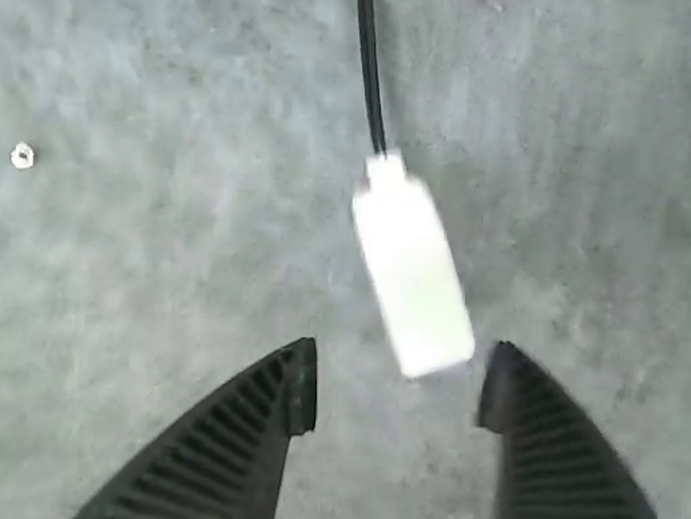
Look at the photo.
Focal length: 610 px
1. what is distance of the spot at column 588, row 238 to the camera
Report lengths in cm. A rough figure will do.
19 cm.
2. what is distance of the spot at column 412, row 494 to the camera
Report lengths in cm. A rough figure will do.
21 cm.
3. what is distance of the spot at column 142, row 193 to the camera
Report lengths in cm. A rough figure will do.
18 cm.
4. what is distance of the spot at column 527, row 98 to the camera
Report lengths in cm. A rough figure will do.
18 cm.
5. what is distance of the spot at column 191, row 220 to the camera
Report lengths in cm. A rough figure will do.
18 cm.
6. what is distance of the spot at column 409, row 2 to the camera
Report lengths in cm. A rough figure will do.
17 cm.
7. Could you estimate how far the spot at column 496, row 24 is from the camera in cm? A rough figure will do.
17 cm.
